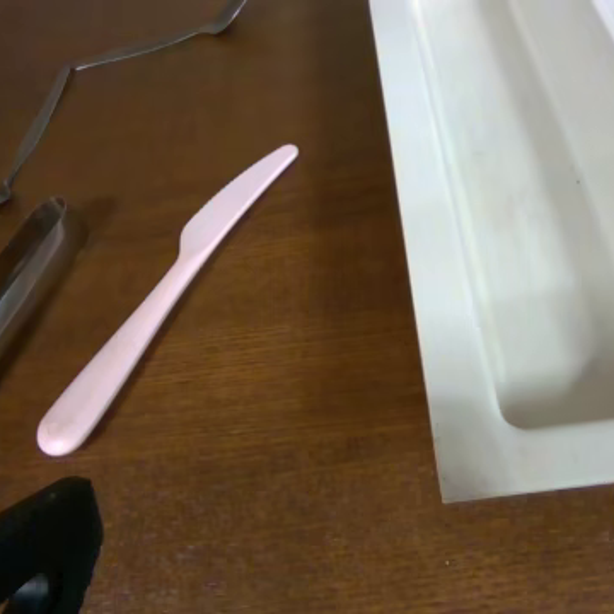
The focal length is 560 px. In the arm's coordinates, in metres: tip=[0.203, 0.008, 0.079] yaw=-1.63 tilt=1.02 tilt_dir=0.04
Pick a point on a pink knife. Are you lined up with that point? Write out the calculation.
Pink knife: at (65, 427)
Going straight down, the gripper lands at: (408, 571)
Offset right in the image ≈ -0.132 m
Offset up in the image ≈ 0.051 m
Image right, in the arm's axes = (cos(yaw), sin(yaw)) = (cos(-1.63), sin(-1.63)) = (-0.059, -0.998)
Image up, in the arm's axes = (-sin(yaw), cos(yaw)) = (0.998, -0.059)
Move = offset right × image right + offset up × image up = -0.132 × (-0.059, -0.998) + 0.051 × (0.998, -0.059) = (0.059, 0.129) m
Target = tip + move = (0.203, 0.008) + (0.059, 0.129) = (0.262, 0.137) m
Distance to move = √(0.059² + 0.129²) = 0.142 m
Lined up (within 0.02 m)? 0.142 ≥ 0.02, so no
